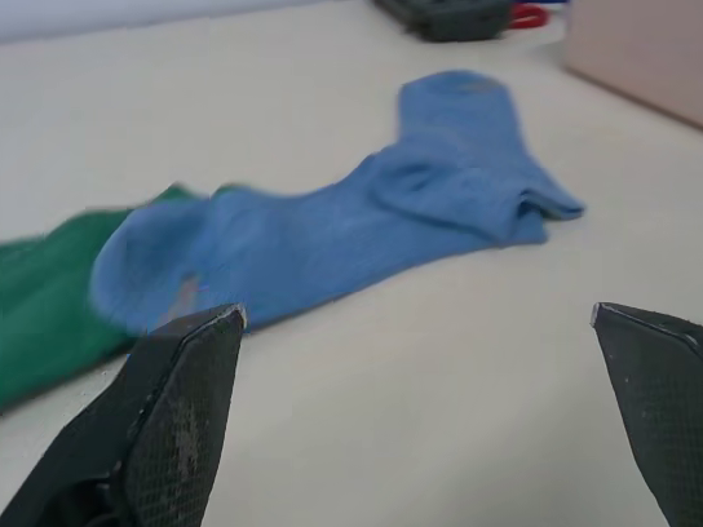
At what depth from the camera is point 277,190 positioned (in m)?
0.302

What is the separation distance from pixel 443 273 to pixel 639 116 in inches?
9.46

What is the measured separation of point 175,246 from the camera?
9.10 inches

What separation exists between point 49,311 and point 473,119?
0.281 metres

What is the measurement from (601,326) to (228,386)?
7.2 centimetres

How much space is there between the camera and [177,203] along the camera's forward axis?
9.53 inches

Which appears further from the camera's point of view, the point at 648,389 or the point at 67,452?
the point at 648,389

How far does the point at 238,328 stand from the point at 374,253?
14.6cm

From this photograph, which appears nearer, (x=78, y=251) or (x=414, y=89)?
(x=78, y=251)

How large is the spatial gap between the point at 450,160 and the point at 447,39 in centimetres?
28.4

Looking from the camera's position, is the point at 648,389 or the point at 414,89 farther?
the point at 414,89

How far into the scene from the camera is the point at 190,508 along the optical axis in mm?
72

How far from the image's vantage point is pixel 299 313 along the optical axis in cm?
21.7

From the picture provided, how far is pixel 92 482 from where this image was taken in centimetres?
5.6

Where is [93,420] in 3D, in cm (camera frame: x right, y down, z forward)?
(-3.1, 1.9, 6.2)

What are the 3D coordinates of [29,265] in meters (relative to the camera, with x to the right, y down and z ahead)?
(-0.144, 0.001, 0.234)

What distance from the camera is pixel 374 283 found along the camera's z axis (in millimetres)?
230

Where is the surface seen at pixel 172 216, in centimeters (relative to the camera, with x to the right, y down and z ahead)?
(-8.2, -2.2, 23.8)

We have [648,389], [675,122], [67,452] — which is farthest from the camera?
[675,122]

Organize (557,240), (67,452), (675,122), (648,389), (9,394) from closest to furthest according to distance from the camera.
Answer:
(67,452) < (648,389) < (9,394) < (557,240) < (675,122)

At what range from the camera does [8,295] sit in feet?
0.720

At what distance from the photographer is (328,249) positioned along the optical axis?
0.795 feet

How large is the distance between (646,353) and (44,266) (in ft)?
0.779
